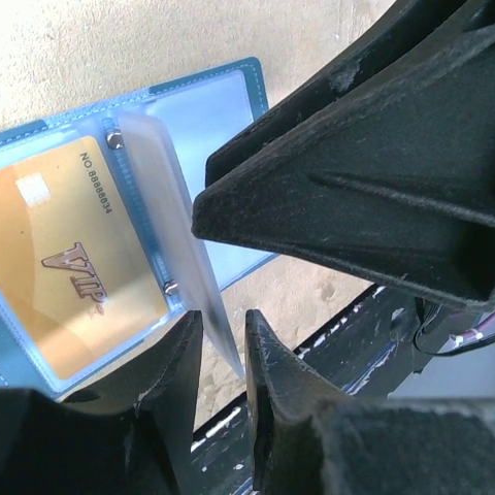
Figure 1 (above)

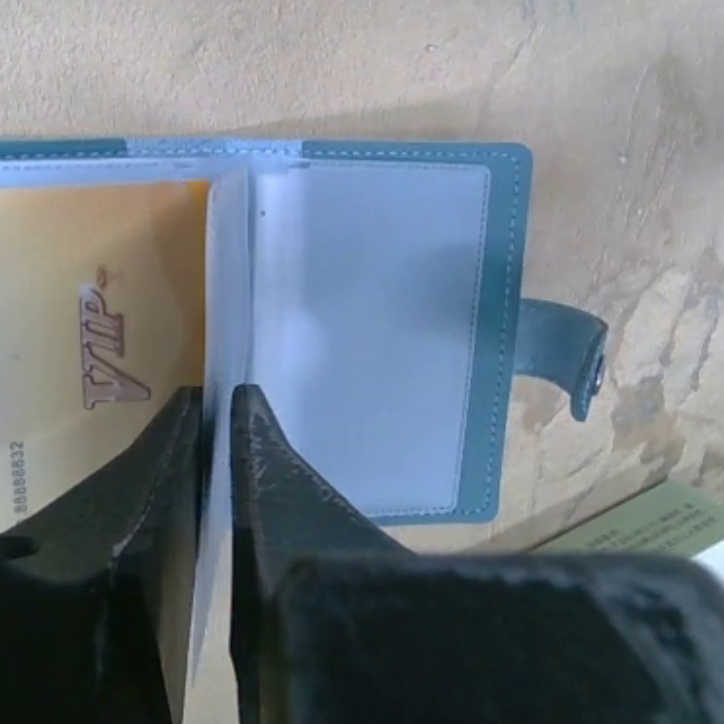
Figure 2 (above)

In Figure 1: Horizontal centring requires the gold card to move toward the right.
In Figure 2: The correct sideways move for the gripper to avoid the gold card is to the right.
